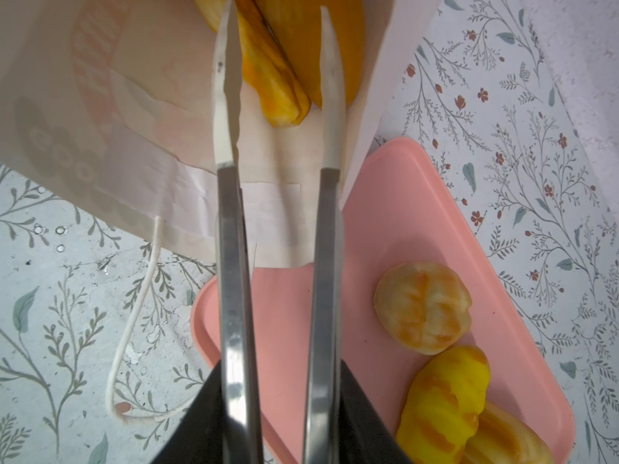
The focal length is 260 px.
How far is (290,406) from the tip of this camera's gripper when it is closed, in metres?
0.150

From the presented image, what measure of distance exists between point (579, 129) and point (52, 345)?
25.59 inches

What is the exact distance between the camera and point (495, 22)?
354 mm

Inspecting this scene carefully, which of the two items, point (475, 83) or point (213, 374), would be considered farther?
point (475, 83)

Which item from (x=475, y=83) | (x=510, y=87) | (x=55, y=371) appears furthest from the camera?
(x=510, y=87)

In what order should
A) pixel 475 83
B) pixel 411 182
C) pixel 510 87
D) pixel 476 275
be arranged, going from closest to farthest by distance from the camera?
pixel 411 182 < pixel 476 275 < pixel 475 83 < pixel 510 87

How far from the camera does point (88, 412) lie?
16.5 centimetres

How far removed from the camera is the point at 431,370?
256 millimetres

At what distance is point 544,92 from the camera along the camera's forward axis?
1.252 ft

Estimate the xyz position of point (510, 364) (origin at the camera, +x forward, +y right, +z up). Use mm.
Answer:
(317, 219, -137)

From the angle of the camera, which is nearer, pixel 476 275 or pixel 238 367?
pixel 238 367

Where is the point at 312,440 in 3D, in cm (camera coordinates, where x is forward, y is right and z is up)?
(6.6, 0.0, -4.9)

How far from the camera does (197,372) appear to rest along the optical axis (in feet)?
0.634

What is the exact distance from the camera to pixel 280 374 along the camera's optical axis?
215mm

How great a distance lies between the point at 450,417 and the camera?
0.762 ft

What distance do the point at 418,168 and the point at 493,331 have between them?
0.618 ft

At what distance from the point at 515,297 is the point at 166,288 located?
1.239 feet

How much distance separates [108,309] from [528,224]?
0.451 m

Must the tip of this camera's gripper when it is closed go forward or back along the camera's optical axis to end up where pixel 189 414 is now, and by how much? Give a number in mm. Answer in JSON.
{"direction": "back", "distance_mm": 29}

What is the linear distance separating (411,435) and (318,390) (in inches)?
8.77

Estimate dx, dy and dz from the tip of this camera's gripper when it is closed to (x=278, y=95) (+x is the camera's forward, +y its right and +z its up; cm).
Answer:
(7.0, -0.9, 13.1)

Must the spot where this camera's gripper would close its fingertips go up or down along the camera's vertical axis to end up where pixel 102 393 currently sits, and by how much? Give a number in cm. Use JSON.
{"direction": "down", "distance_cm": 5.8}

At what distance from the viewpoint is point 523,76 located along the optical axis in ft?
1.204

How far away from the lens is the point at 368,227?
257 millimetres

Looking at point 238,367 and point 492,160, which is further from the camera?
point 492,160

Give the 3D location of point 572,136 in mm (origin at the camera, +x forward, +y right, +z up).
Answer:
(398, 359, 125)

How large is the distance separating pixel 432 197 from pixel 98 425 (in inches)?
13.36
